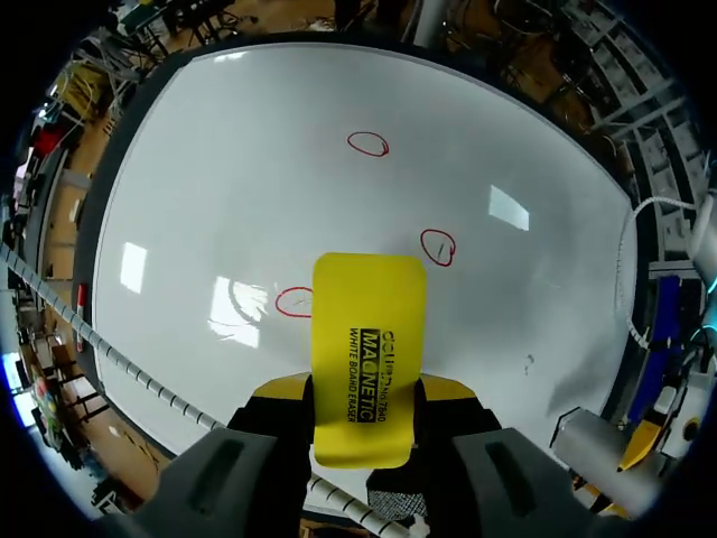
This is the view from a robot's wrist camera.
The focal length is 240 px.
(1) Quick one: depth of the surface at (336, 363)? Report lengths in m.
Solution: 0.088 m
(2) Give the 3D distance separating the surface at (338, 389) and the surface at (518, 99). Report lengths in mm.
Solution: 378 mm
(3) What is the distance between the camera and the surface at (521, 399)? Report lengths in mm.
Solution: 194 mm
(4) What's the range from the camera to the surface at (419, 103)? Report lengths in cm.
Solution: 19.6 cm
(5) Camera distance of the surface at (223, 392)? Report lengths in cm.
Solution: 18.2 cm
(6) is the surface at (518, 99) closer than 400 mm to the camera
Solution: Yes
